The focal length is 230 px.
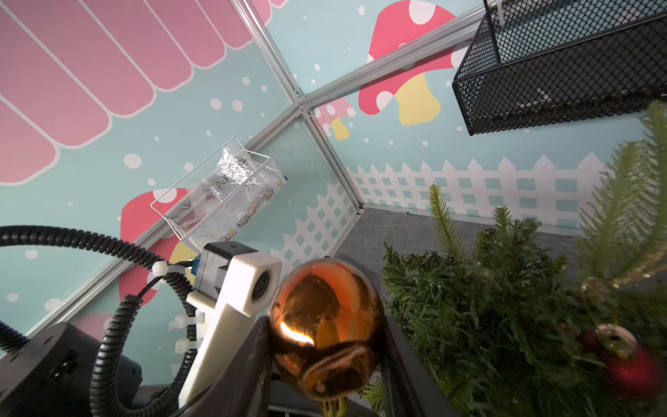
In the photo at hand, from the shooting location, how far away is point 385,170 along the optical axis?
2.465 ft

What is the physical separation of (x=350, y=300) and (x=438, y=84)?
1.738ft

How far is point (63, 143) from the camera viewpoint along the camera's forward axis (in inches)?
18.71

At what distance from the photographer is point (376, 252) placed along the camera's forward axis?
0.832 metres

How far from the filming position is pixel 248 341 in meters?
0.079

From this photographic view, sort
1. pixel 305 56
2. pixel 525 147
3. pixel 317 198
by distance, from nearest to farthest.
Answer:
pixel 525 147 < pixel 305 56 < pixel 317 198

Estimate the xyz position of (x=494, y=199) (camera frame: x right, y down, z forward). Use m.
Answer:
(0.398, -0.006, 0.560)

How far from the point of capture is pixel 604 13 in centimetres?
29.4

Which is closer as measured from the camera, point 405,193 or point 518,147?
point 518,147

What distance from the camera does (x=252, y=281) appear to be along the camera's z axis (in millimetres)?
139

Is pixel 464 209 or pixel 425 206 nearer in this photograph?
pixel 464 209

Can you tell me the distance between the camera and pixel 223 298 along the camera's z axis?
5.65 inches

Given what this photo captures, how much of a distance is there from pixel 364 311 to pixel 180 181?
0.650 meters

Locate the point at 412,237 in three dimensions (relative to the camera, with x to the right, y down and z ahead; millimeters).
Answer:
(285, 110, 793)

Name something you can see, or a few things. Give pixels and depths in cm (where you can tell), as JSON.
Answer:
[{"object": "red ball", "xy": [631, 372]}, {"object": "copper ball", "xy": [324, 324], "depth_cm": 7.6}]

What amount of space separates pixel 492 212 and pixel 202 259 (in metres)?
0.654

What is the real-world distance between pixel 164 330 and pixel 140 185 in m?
0.340

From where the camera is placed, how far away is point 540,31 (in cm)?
34.1
